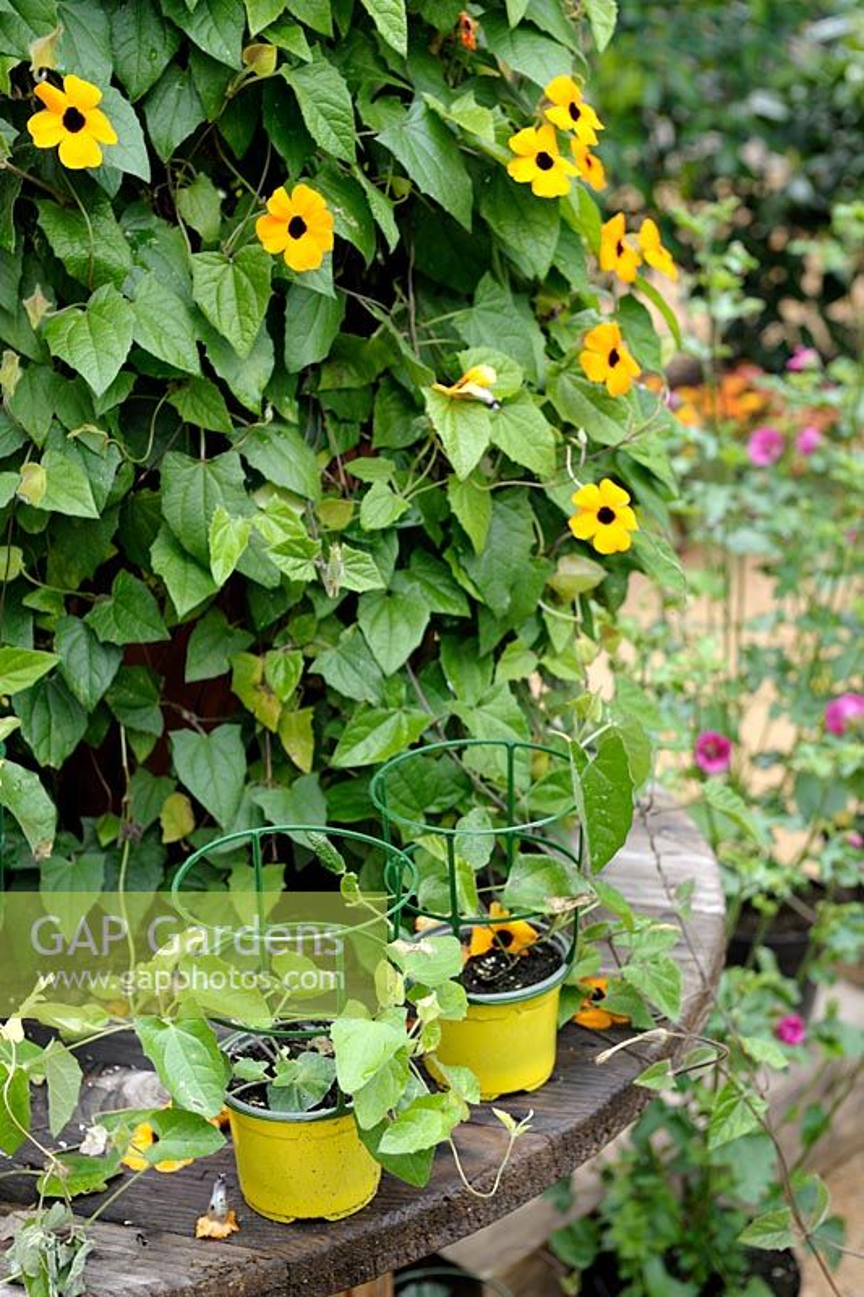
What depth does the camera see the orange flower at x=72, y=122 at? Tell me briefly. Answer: From where the picture was taken, the orange flower at x=72, y=122 is about 1.4 metres away.
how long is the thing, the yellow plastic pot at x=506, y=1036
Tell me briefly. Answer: Physically, the yellow plastic pot at x=506, y=1036 is about 0.1 metres in length.
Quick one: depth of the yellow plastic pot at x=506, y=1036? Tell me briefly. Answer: The camera sees the yellow plastic pot at x=506, y=1036 at a depth of 1.5 metres.
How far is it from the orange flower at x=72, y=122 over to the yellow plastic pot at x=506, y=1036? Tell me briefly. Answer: From the orange flower at x=72, y=122 to the yellow plastic pot at x=506, y=1036 it is 0.6 metres.
